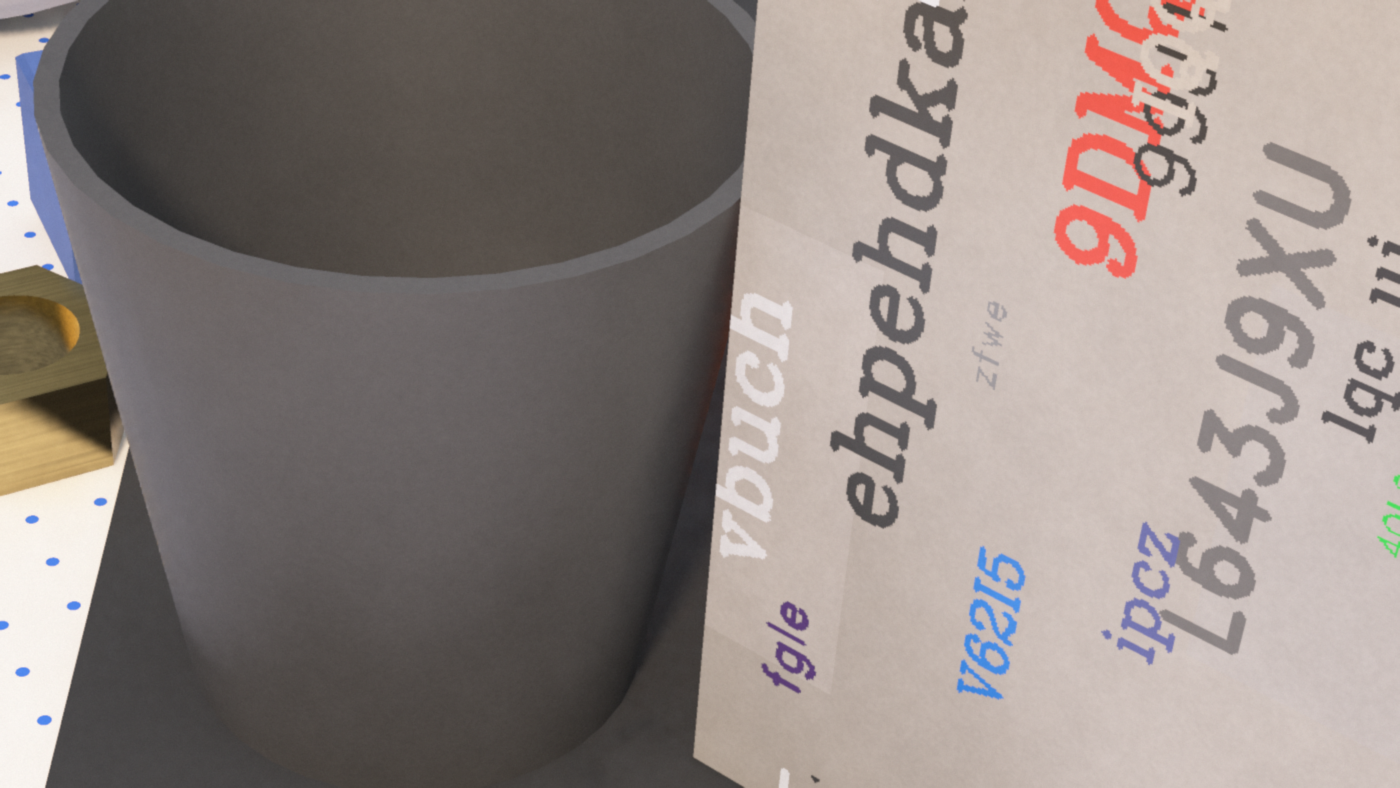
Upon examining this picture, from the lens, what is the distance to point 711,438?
41.7 cm

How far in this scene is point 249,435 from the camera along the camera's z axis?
1.010 feet

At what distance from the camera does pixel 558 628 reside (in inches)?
13.29

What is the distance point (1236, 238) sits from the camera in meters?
0.27

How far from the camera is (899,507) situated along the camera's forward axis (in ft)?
1.03

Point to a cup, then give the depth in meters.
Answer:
[407,431], 0.303 meters

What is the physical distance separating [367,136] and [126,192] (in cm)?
4.1

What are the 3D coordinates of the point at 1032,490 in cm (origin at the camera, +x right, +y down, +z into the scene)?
(3.7, 1.1, 29.9)

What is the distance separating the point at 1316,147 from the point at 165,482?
0.487ft

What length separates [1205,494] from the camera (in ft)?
0.93

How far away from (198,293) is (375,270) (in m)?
0.09

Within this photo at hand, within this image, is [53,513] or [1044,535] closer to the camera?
[1044,535]

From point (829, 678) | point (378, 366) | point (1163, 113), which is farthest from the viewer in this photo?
point (829, 678)

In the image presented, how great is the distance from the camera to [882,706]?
1.089 ft

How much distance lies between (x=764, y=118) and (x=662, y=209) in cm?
6.3

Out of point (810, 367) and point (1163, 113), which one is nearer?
point (1163, 113)

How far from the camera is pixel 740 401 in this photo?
322mm

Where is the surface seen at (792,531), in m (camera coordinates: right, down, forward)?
(0.011, 0.017, 0.327)
